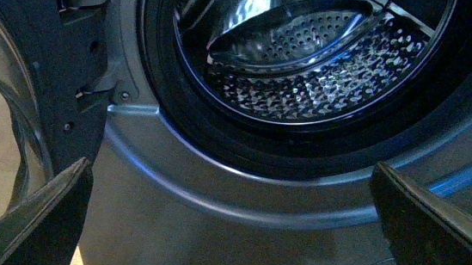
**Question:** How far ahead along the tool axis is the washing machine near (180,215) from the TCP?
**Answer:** Depth-wise, along the approach, the washing machine near (180,215) lies in front of the fingers by 26 cm.

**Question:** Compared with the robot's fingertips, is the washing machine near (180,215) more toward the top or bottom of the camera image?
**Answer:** The washing machine near (180,215) is closer to the bottom edge than the robot's fingertips.

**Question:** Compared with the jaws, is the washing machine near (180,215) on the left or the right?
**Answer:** Aligning the TCP with the washing machine near (180,215) requires a shift to the left.

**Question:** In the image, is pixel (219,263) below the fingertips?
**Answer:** Yes.

